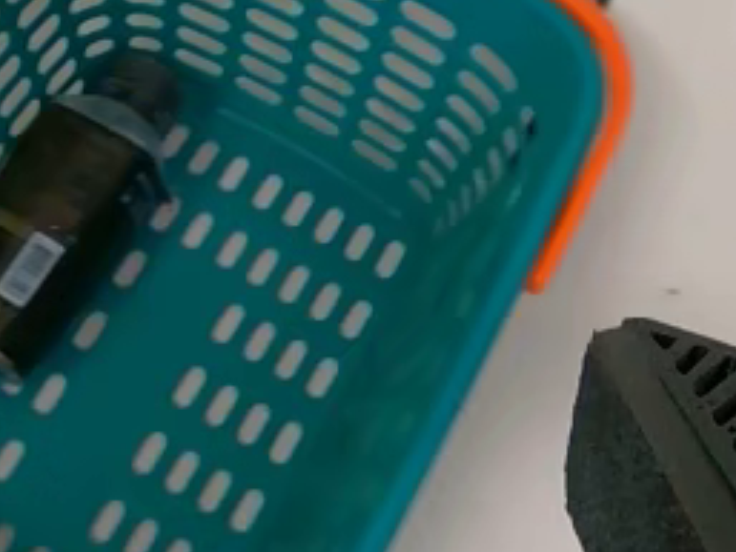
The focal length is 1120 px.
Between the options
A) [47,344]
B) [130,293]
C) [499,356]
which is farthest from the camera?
[130,293]

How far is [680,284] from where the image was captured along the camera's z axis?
1.462ft

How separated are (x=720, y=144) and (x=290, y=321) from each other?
0.217m

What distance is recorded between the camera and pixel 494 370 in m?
0.423

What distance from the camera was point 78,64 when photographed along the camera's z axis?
0.551 meters

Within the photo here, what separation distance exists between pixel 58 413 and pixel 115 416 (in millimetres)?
28

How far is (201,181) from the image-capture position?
0.579 m

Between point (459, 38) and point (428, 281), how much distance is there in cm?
10.8

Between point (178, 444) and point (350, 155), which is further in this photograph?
point (350, 155)

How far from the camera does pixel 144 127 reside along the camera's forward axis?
0.526 meters

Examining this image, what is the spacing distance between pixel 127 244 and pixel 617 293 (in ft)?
0.815

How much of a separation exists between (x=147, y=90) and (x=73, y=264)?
10.0 cm

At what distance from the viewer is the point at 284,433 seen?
1.783 feet

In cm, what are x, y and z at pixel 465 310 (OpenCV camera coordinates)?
(3.2, 1.1, 37.8)

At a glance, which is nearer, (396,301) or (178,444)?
(178,444)

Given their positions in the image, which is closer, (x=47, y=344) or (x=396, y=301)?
(x=47, y=344)

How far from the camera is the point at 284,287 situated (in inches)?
22.37

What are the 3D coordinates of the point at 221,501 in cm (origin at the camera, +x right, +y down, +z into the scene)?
(-7.0, 10.7, 52.6)

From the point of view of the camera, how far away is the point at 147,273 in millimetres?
558

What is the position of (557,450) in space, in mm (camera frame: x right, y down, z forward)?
(68, 63, 417)

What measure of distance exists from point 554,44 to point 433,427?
0.535 ft

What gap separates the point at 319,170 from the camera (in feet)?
1.938

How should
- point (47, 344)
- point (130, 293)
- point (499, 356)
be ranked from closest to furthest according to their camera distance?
point (499, 356) < point (47, 344) < point (130, 293)
